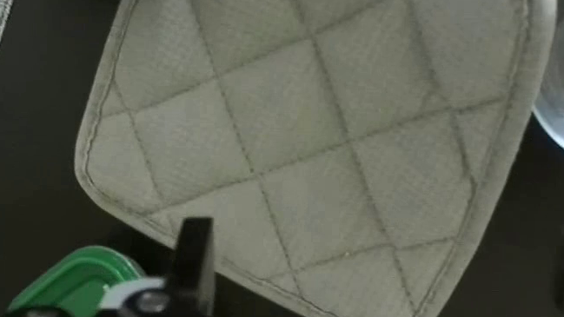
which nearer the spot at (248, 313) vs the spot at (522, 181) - the spot at (522, 181)
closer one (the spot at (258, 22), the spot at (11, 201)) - the spot at (258, 22)
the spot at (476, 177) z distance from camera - 291 mm
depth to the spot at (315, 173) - 312 mm
